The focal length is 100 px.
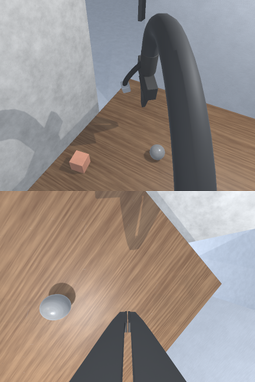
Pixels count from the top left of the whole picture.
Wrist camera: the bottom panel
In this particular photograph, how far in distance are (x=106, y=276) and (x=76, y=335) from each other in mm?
159

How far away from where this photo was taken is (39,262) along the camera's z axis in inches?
7.23

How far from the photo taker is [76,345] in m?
0.242

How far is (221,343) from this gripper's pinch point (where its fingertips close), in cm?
45.4

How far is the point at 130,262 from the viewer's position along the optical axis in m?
0.223

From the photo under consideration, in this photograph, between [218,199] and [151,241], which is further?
[218,199]

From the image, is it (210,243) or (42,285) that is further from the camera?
(210,243)

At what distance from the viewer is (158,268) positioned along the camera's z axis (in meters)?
0.242

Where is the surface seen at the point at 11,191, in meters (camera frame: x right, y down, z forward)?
(-0.179, -0.147, 0.153)

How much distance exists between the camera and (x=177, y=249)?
0.242m

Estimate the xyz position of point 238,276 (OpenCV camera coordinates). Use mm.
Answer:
(1414, -124, 1257)

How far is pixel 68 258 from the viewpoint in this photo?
0.193m

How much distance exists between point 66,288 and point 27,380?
0.817ft

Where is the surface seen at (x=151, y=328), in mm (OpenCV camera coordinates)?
(69, 120, 283)

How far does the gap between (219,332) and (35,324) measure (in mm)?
577

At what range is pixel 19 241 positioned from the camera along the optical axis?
0.556 feet

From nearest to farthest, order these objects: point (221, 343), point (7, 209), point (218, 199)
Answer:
point (7, 209) < point (218, 199) < point (221, 343)

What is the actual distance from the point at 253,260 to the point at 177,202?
1617 mm

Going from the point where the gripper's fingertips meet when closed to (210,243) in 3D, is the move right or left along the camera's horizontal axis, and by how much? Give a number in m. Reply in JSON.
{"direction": "right", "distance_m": 0.875}

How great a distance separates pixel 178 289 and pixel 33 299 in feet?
1.100

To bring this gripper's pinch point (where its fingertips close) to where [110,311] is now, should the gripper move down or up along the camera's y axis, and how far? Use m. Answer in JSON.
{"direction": "down", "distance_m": 0.031}

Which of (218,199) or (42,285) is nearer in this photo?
(42,285)

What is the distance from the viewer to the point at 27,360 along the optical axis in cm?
22.4

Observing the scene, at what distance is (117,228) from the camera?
0.200 m

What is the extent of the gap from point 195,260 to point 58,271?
0.327 meters

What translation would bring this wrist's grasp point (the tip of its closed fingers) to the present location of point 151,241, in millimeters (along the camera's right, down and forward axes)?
(54, -132, 117)

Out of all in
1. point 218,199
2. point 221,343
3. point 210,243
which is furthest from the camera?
point 210,243
